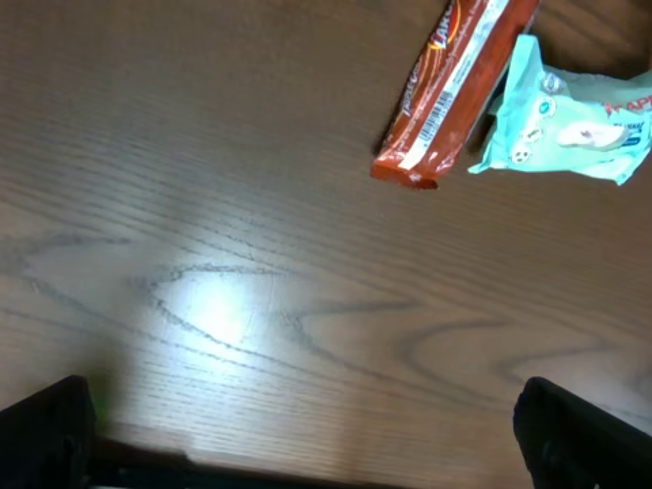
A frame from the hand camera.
Q1. Checking: how far is the spot at pixel (268, 363) from my camera right now? A rough figure will do.
A1. about 35 centimeters

Q2. Checking: how far is the spot at pixel (334, 107) from my camera right now? A rough figure will do.
A2. about 28 centimeters

Q3. Checking: how far is the teal packet at pixel (573, 121) from my camera right now? A rough figure will do.
A3. about 27 centimeters

Q4. Checking: how far is the bar at pixel (451, 88) from my camera right now? A rough figure will do.
A4. about 27 centimeters

Q5. Checking: how far is the spot at pixel (200, 151) from my camera right now? A rough figure will do.
A5. about 28 centimeters

Q6. Checking: how far is the spot at pixel (304, 450) from my camera right now? A rough figure will do.
A6. about 40 centimeters

Q7. Which object has the greater depth, the spot at pixel (219, 102) or the spot at pixel (101, 436)?
A7. the spot at pixel (101, 436)

Q8. Checking: how far is the teal packet at pixel (573, 121) from the bar at pixel (451, 88)? A rough figure will do.
A8. about 7 centimeters

